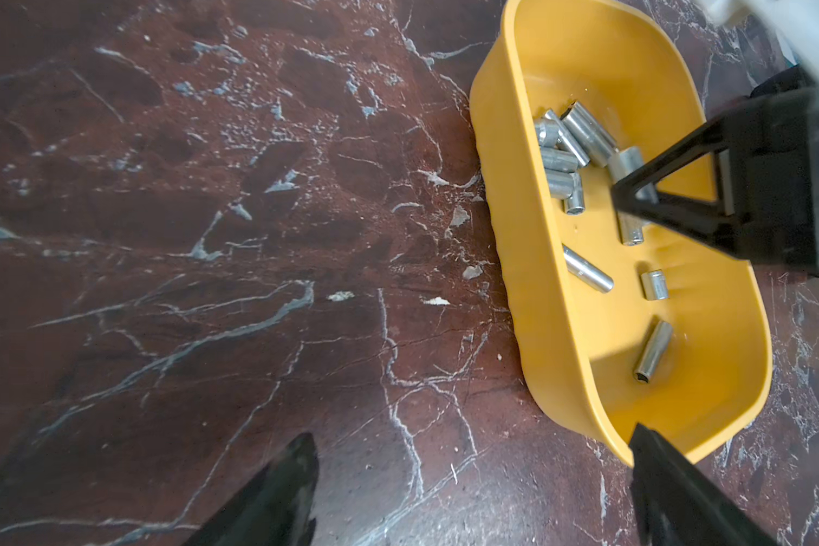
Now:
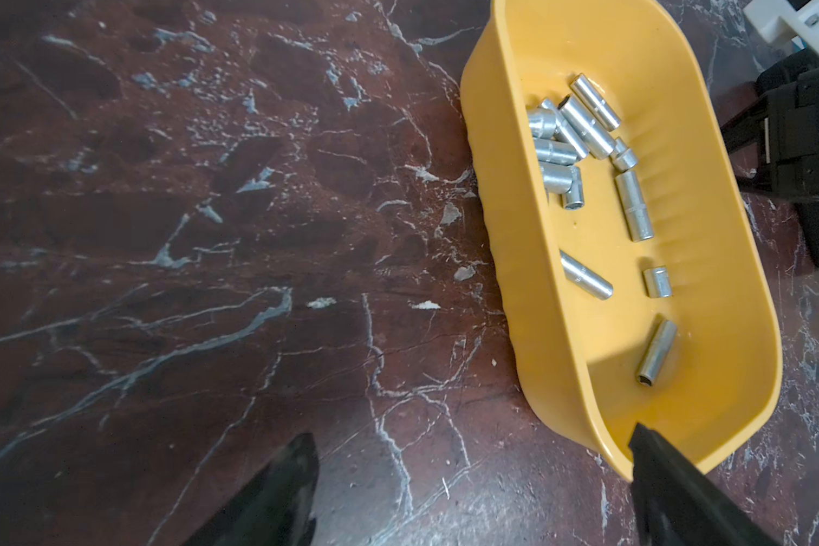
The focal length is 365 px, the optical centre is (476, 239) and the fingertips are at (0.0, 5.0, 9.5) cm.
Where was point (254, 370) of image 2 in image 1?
[279, 356]
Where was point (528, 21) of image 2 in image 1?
[535, 39]
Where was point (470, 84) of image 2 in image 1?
[479, 95]
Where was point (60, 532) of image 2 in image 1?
[105, 499]
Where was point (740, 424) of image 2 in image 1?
[731, 418]
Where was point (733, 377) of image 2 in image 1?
[725, 375]
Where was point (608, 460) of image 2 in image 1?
[607, 449]
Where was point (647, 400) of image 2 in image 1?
[644, 396]
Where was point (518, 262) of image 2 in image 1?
[522, 262]
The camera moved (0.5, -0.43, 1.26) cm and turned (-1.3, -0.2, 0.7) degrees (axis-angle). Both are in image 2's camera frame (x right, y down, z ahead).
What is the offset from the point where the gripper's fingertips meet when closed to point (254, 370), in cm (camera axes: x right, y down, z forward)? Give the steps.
In image 1: (279, 356)
Lens distortion: small
Corrected for the turn = (279, 356) rotated by (1.3, 0.2, -0.7) degrees = (283, 349)
Shift in x = 283 − 254 = 29 px
Pixels from centre = 283 − 476 = -193 px
Depth = (focal length × move right − pixels from centre × move ahead) / shift = (365 × 0.5 − (-193) × 1.26) / 29 = (182.5 − (-243.18)) / 29 = 425.68 / 29 = 14.7 cm
Right of the camera ≈ -9.0 cm
Down from the camera ≈ 4.9 cm
Offset = (right, down, depth) − fingertips = (-9.0, 4.9, 14.7) − (0.0, 5.0, 9.5) = (-9.0, -0.1, 5.2) cm
Would closing now pinch that exact spot? no
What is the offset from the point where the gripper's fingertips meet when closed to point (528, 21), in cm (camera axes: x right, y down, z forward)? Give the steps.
In image 1: (535, 39)
Lens distortion: small
Corrected for the turn = (535, 39) rotated by (1.3, 0.2, -0.7) degrees = (535, 27)
Shift in x = 535 − 528 = 7 px, too small to triangulate
Estimated depth ≈ 21.9 cm
Right of the camera ≈ 3.2 cm
Down from the camera ≈ -12.3 cm
Offset = (right, down, depth) − fingertips = (3.2, -12.3, 21.9) − (0.0, 5.0, 9.5) = (3.2, -17.3, 12.4) cm
Would closing now pinch that exact spot? no
